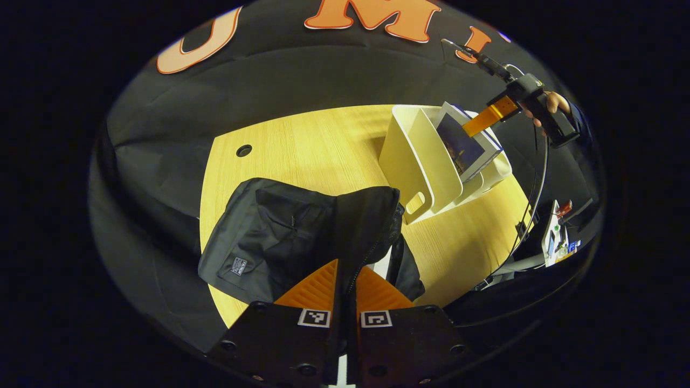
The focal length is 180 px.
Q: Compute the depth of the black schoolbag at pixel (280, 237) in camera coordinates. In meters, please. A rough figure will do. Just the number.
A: 0.32
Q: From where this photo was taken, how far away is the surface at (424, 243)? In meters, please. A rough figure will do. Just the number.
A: 0.38
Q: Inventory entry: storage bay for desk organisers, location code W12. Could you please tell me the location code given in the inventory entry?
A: The location code is W12.
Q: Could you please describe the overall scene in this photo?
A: A wide-angle view looks over a light wooden table holding a black fabric item and an open-topped cream holder with something flat inside it. A gripper reaches in from the bottom edge, and a hand with another device is visible on the right. The backdrop is dark, with large letters across the top.
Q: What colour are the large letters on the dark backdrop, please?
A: Orange with pale edges
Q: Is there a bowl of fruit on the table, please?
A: No, there isn't.
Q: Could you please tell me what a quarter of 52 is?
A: 13
